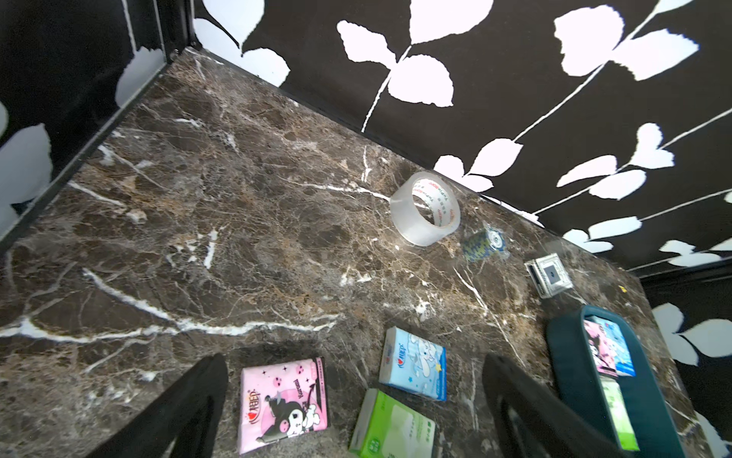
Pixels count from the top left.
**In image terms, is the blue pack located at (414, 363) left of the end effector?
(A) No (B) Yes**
A

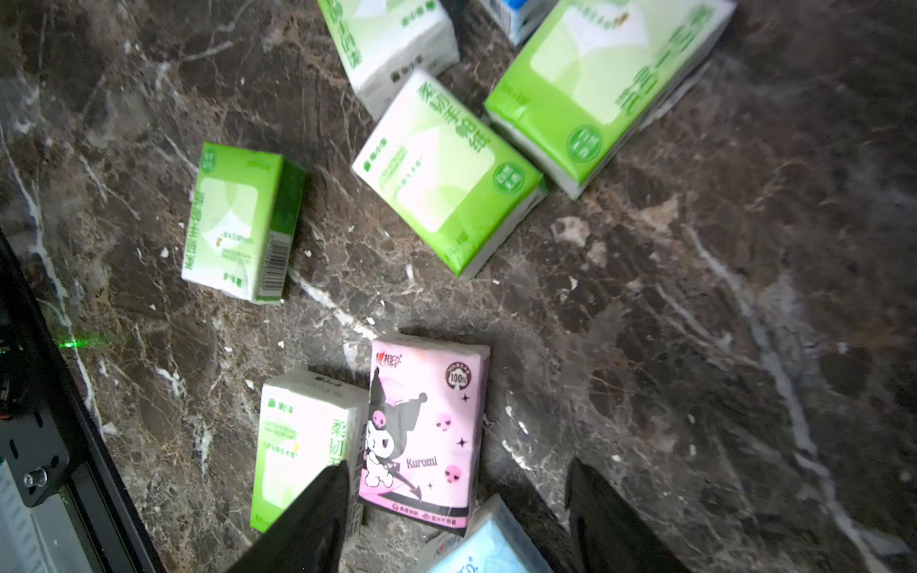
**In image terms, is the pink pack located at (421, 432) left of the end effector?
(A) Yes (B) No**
A

